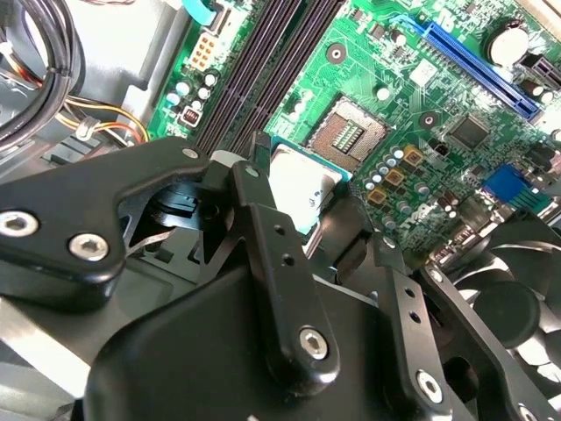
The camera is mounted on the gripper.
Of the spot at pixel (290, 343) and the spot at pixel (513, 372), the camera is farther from the spot at pixel (513, 372).
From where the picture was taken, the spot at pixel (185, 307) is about 67 millimetres away.
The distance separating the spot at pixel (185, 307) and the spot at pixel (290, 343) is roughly 21 millimetres.
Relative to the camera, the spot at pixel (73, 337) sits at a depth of 60 millimetres.
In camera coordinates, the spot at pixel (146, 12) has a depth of 208 millimetres.
